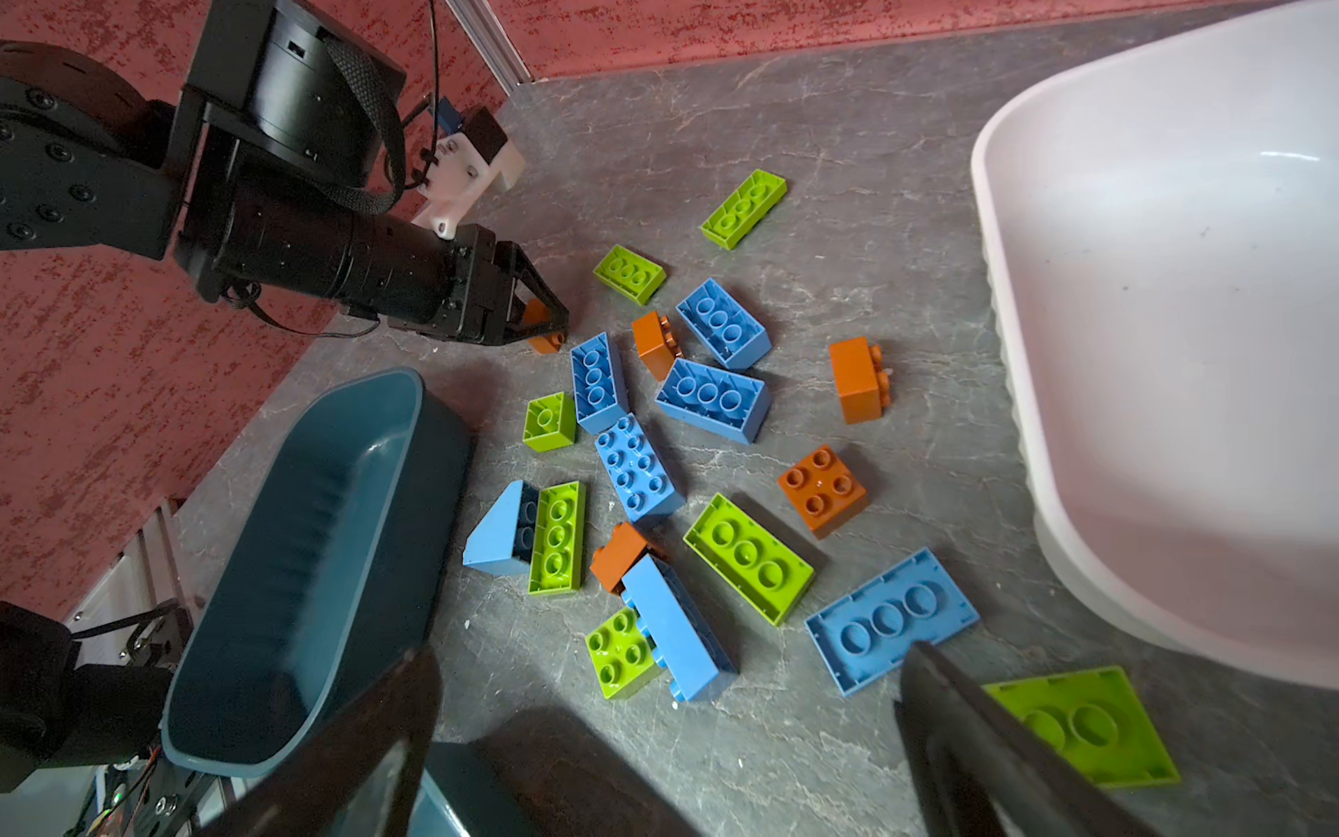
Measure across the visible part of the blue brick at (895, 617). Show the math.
Actual size ~ 6.5 cm
Edges: (823, 661), (955, 582)
Apparent size = sqrt((955 - 823)**2 + (661 - 582)**2) = 154 px
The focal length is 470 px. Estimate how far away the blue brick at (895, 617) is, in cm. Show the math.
Distance = focal length * actual size / apparent size = 470 * 6.5 / 154 = 19.8 cm
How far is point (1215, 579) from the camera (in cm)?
17.4
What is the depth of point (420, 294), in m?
0.288
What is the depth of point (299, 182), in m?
0.236
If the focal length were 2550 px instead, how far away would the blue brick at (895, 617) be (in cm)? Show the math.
Distance = focal length * actual size / apparent size = 2550 * 6.5 / 154 = 107.6 cm
